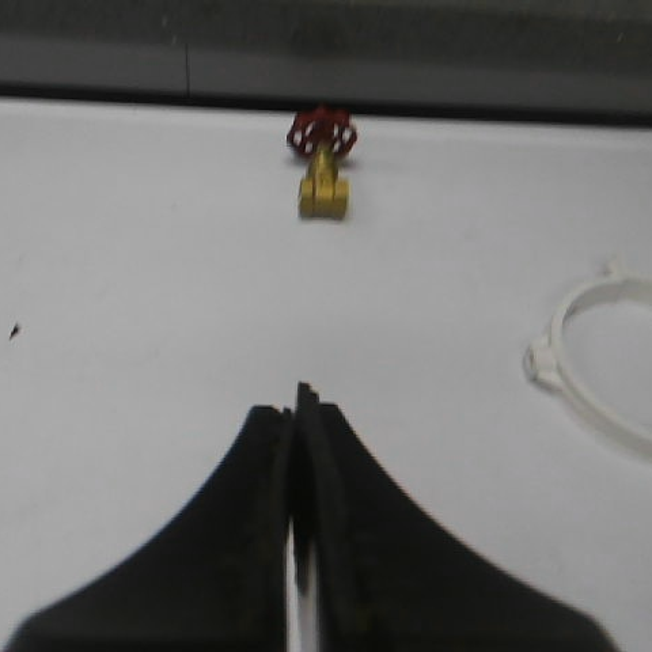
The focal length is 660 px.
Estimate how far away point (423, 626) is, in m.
0.06
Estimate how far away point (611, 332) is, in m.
0.43
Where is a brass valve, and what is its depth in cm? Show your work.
Pixel: (322, 135)
Edges: (318, 216), (323, 107)
Span in pixels = √((323 - 318)² + (216 - 107)²) = 109 px
Actual span ≈ 7.7 cm
Distance = focal length · actual span / span in pixels = 660 · 7.7 / 109 = 46.6 cm
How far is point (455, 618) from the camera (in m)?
0.06
